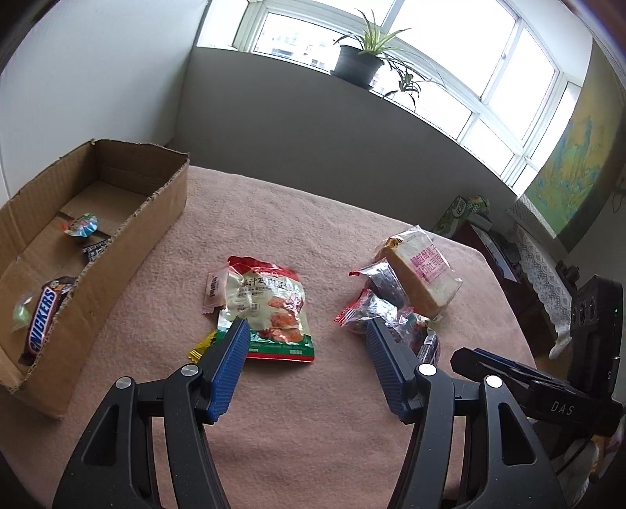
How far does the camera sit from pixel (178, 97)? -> approximately 0.530m
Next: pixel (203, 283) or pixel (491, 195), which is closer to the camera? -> pixel (203, 283)
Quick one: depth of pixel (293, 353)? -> approximately 0.172m
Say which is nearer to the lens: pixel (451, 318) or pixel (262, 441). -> pixel (262, 441)
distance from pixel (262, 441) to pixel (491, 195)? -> approximately 1.240m
